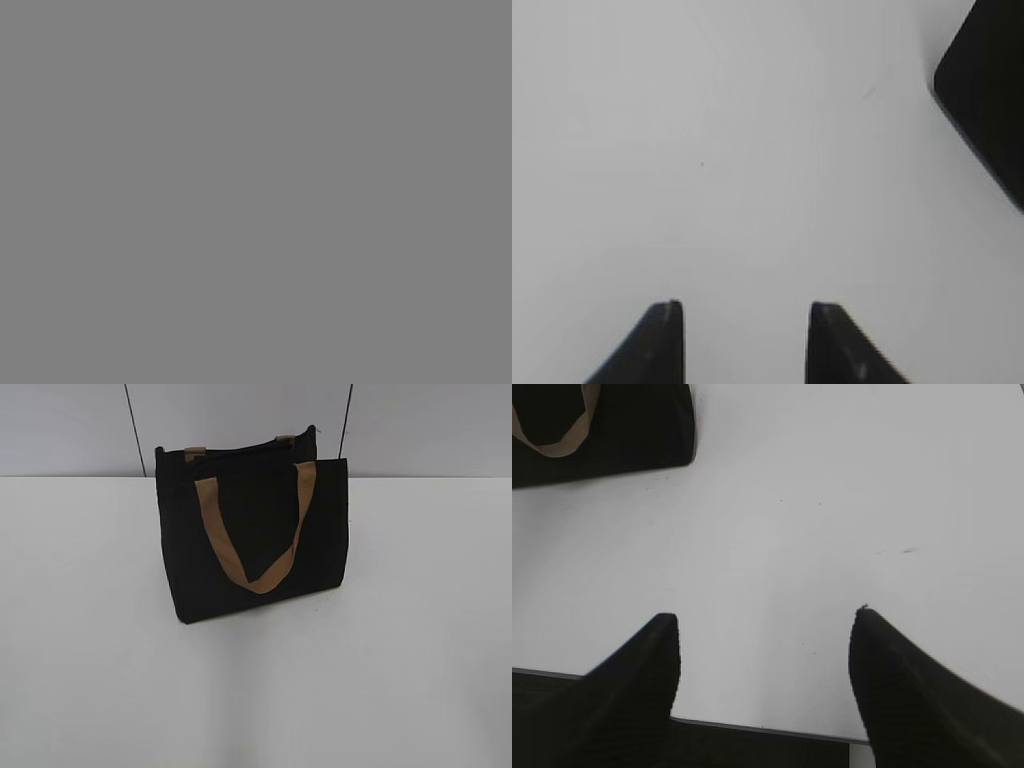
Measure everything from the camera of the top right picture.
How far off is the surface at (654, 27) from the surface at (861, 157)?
22.1cm

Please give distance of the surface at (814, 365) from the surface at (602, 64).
44.7cm

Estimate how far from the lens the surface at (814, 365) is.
10.7cm

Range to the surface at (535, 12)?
55.0cm

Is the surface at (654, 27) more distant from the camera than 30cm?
Yes

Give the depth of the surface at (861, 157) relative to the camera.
46.2cm

